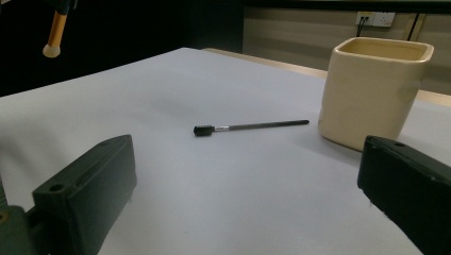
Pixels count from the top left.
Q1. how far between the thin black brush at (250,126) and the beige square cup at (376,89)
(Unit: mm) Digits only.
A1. 154

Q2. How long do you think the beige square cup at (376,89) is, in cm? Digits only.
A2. 13.3

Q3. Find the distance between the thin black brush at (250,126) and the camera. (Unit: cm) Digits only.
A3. 32.3

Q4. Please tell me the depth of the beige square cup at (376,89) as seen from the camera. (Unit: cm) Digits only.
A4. 22.2

